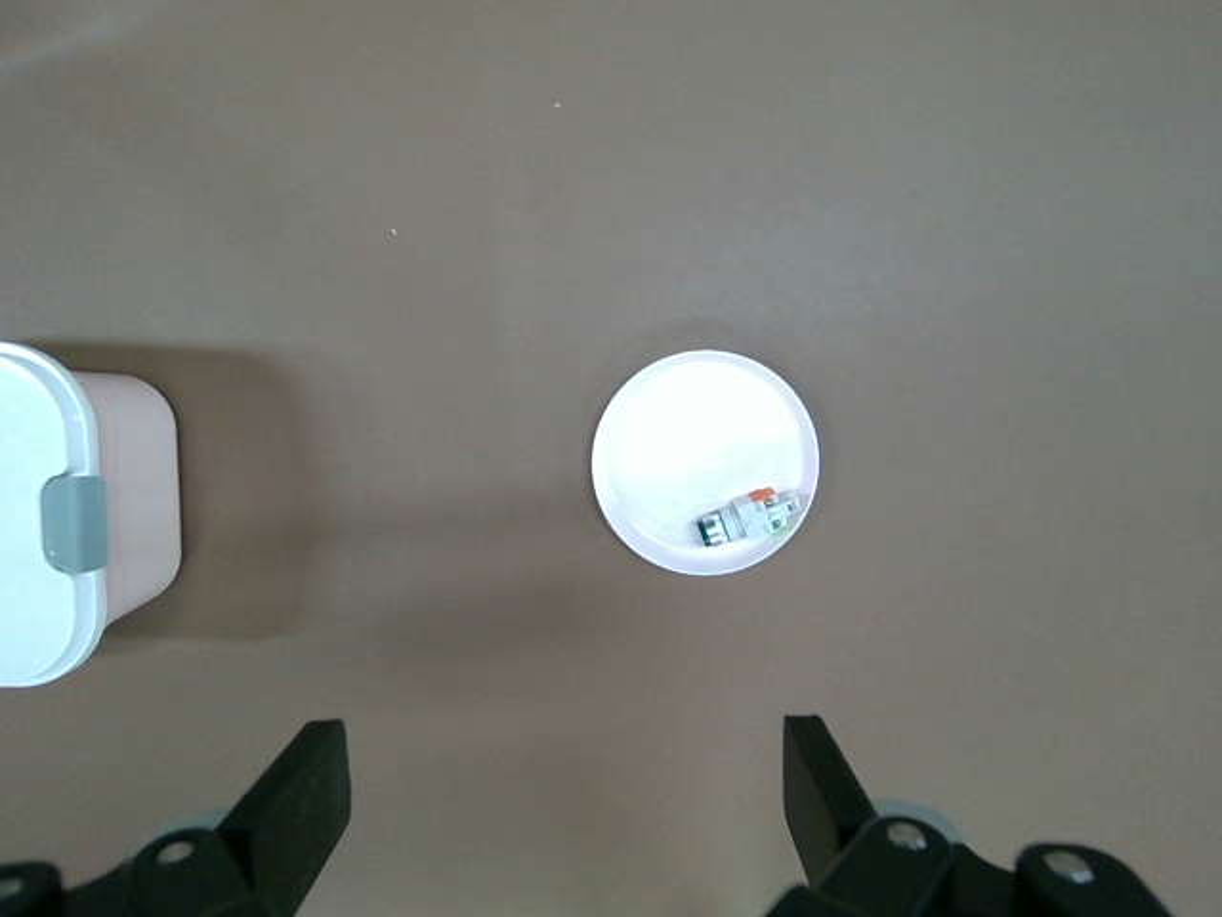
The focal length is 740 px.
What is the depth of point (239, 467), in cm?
63.9
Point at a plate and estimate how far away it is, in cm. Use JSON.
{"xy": [707, 428], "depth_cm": 61.3}
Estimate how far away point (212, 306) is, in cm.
62.4
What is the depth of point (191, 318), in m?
0.626
